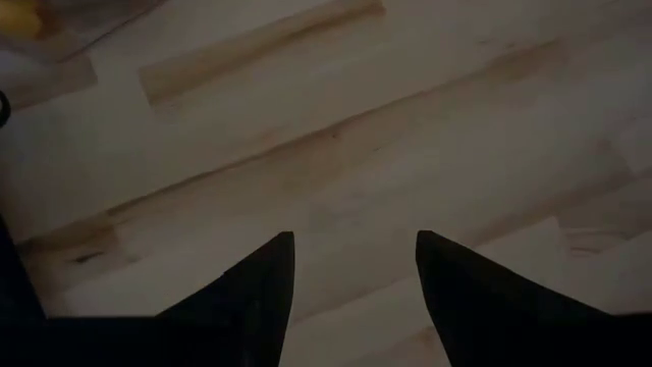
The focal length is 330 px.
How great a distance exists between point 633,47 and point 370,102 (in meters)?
0.241

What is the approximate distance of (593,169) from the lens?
29.1 cm

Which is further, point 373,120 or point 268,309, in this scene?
point 373,120

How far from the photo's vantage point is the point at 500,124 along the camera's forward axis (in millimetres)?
281

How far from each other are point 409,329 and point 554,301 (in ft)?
0.801

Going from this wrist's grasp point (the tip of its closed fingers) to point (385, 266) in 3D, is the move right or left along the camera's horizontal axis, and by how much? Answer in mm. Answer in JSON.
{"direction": "right", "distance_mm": 38}

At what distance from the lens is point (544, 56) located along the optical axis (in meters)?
0.282

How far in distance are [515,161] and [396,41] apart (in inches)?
5.70

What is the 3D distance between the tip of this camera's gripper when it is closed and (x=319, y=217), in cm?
16.2

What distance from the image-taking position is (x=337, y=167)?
0.270 m

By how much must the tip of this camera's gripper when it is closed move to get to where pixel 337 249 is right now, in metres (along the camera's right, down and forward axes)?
(-0.003, 0.033, 0.164)

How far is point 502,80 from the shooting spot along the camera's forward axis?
0.917 feet

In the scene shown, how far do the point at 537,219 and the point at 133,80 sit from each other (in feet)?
1.161

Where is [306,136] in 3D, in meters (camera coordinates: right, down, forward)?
(-0.018, -0.041, 0.267)

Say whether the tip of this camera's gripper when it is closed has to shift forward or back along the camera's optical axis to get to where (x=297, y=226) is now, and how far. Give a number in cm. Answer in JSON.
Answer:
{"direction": "forward", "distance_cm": 16.0}

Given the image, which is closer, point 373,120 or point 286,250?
point 286,250

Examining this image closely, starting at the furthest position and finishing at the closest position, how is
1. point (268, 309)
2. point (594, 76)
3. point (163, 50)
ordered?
point (594, 76) → point (163, 50) → point (268, 309)

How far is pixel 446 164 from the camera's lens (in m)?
0.278

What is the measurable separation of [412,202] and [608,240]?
7.40 inches

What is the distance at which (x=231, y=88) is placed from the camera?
0.259 m

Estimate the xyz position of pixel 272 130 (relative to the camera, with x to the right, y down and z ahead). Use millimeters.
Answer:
(-45, -45, 264)

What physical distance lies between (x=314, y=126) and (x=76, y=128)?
182mm

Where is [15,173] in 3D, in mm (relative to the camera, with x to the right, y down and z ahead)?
(-238, -10, 248)

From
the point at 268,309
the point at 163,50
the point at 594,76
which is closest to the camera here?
the point at 268,309

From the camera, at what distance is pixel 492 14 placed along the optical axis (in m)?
0.276

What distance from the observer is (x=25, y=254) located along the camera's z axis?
251 mm
